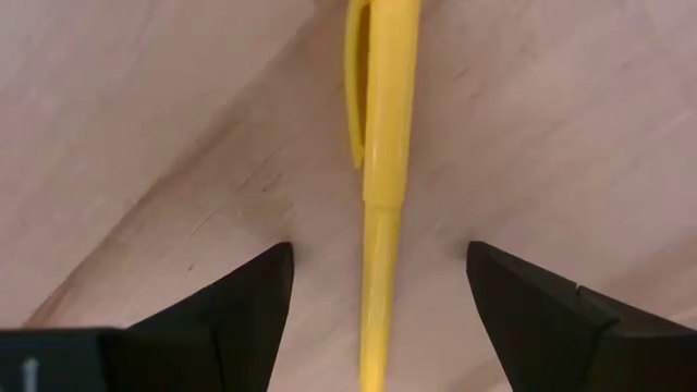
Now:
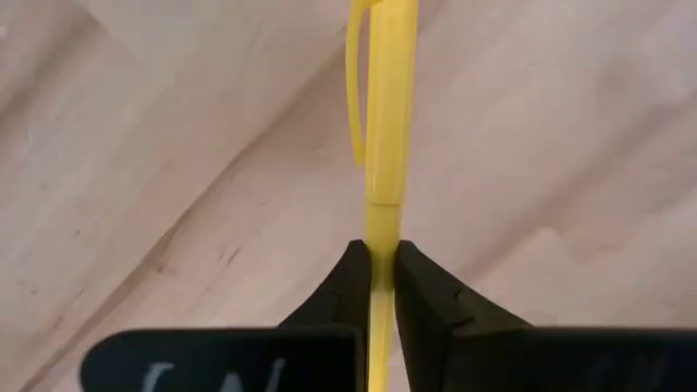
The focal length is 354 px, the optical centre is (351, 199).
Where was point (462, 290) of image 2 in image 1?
on the gripper
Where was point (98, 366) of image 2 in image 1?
on the gripper
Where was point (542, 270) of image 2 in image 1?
hidden
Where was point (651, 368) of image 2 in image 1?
on the gripper
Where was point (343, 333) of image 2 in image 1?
on the gripper
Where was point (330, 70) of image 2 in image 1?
[289, 62]
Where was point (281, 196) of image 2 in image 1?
[216, 257]
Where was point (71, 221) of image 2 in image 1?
out of view
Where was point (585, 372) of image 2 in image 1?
on the gripper
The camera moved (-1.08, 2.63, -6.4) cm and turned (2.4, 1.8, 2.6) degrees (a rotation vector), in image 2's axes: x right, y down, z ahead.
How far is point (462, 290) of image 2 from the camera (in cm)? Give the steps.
In image 1: it moves with the camera, so can't triangulate
Estimated depth ≈ 7.3 cm
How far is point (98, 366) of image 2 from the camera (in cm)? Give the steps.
In image 1: it moves with the camera, so can't triangulate
Estimated depth ≈ 3.6 cm
